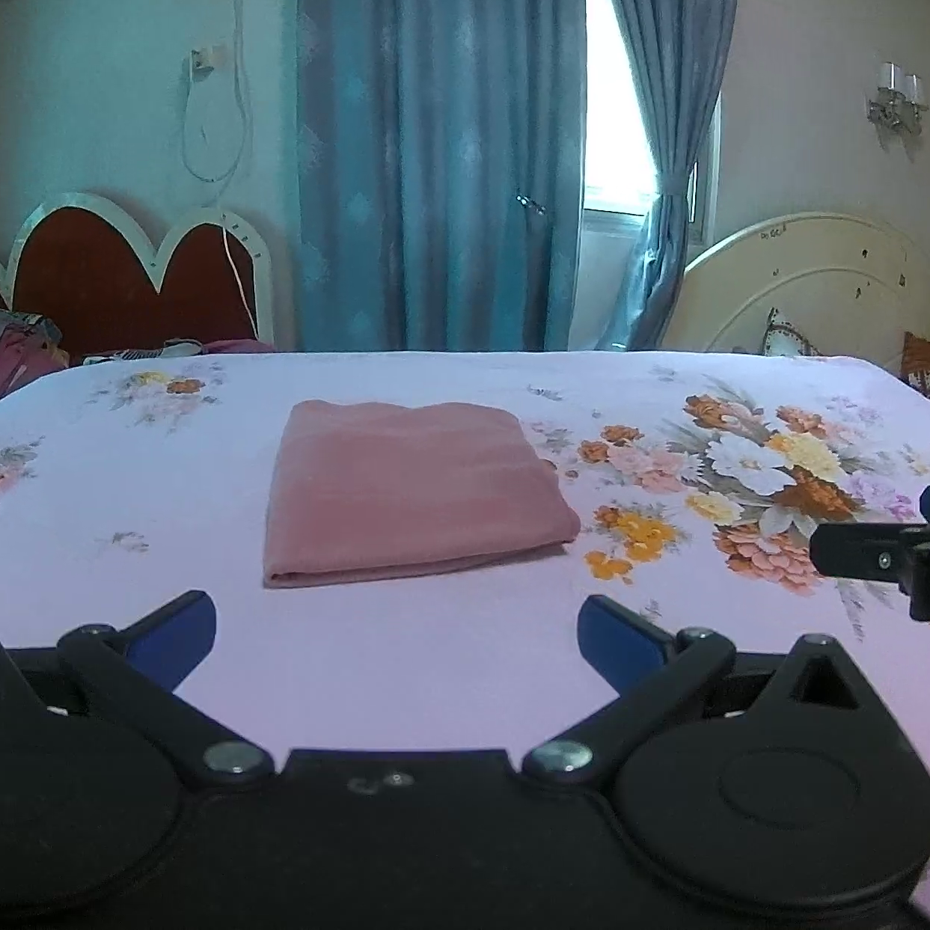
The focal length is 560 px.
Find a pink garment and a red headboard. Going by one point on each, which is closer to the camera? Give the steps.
Pink garment: at (413, 493), depth ≈ 47.5 cm
Red headboard: at (129, 280), depth ≈ 163.8 cm
Compare the depths: 47.5 < 163.8
Closer: pink garment
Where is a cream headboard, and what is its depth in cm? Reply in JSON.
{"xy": [809, 287], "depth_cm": 151.8}
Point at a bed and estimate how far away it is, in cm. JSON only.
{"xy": [114, 482], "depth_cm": 49.8}
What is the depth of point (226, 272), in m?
1.637
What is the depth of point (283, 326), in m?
1.746
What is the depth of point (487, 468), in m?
0.513
